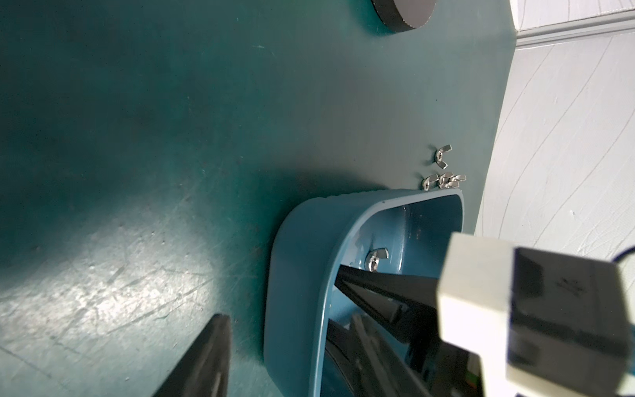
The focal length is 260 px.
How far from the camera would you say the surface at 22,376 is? 10.0 cm
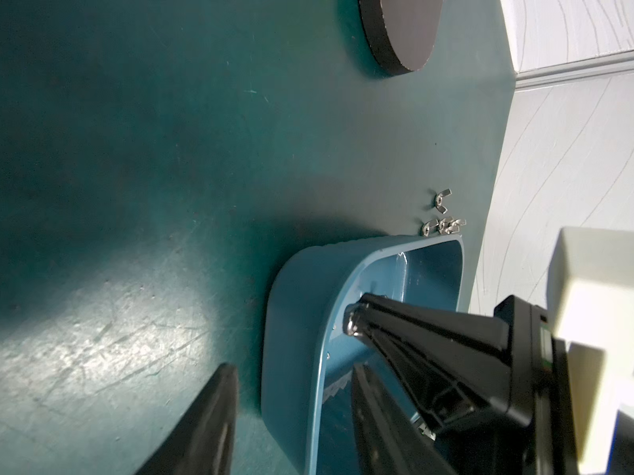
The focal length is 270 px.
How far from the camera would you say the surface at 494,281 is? 69.8 cm
